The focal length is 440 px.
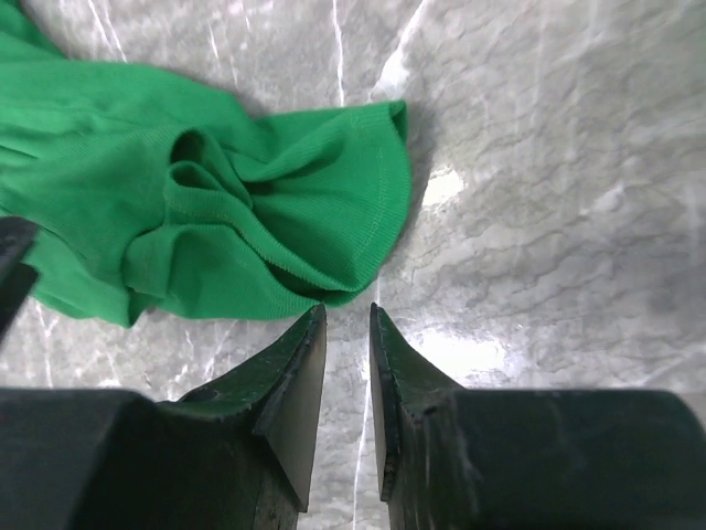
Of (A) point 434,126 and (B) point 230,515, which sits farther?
(A) point 434,126

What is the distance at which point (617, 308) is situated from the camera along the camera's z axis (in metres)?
0.17

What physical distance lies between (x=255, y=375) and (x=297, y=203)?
13.5cm

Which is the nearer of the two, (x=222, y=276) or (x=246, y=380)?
(x=246, y=380)

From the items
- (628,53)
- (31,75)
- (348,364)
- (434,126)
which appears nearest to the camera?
(628,53)

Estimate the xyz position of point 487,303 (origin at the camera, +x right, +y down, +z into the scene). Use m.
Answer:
(0.056, 0.018, 0.192)

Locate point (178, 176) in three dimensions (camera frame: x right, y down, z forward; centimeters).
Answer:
(-8.7, -4.1, 20.5)

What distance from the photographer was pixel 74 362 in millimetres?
342

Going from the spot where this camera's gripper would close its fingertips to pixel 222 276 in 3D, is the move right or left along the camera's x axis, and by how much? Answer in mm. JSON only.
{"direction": "left", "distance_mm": 69}

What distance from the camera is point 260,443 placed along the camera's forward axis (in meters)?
0.07

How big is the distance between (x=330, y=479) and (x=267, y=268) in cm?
13.1

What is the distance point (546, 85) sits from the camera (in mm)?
168

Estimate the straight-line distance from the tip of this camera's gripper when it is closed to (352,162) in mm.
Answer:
78

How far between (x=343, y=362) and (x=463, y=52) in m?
0.16

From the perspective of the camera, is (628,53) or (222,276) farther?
(222,276)

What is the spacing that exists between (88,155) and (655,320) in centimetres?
28.4

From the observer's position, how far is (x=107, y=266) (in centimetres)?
23.2

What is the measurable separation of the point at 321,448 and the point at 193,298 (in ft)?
0.37

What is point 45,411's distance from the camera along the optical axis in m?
0.03

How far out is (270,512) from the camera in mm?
79

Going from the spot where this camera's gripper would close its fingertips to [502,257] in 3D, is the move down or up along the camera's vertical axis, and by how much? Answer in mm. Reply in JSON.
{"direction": "up", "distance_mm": 21}

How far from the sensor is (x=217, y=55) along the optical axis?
23.2 cm

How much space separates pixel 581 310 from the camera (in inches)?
6.92

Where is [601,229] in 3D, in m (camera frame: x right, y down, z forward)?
(0.094, -0.013, 0.168)

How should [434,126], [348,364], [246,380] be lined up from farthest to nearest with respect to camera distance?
[348,364] > [434,126] > [246,380]

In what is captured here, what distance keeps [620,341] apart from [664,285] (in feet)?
0.09

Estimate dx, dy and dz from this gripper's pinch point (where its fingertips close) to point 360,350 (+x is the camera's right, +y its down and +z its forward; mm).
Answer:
(5, 27, 75)
